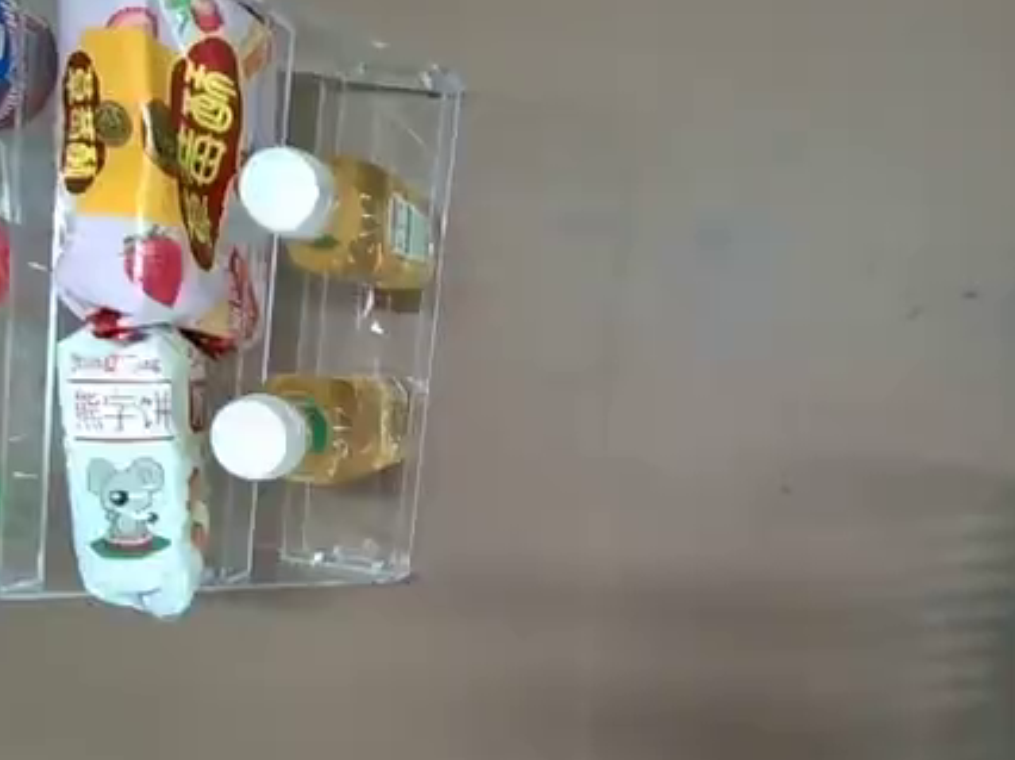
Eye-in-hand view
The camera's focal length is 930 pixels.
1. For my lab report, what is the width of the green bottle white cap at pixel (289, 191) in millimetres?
41 mm or so.
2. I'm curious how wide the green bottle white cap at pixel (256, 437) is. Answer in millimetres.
Around 44 mm, I'd say.
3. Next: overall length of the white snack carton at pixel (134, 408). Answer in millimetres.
It's 132 mm long.
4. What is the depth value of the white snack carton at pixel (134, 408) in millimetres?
Looks like 432 mm.
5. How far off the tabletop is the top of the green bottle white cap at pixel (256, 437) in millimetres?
Its top is 163 mm up.
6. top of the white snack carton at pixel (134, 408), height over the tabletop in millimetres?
It reaches 171 mm.
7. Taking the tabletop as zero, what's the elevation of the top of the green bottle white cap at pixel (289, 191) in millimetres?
It reaches 164 mm.
